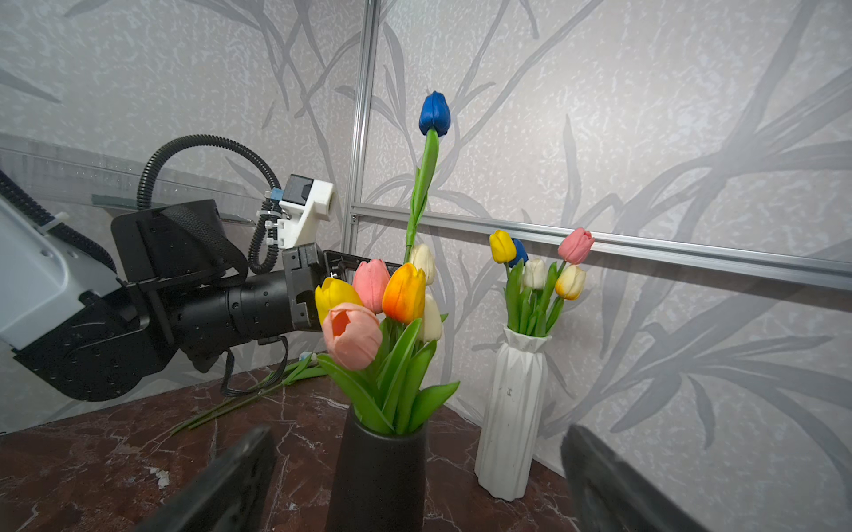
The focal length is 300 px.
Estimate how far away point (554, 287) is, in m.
0.428
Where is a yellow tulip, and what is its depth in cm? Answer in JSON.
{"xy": [335, 292], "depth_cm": 21.1}
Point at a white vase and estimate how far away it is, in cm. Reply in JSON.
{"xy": [513, 408], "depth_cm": 43.6}
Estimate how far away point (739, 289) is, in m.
0.415
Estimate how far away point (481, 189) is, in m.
0.662
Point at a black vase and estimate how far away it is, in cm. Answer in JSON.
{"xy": [380, 473], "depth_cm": 23.2}
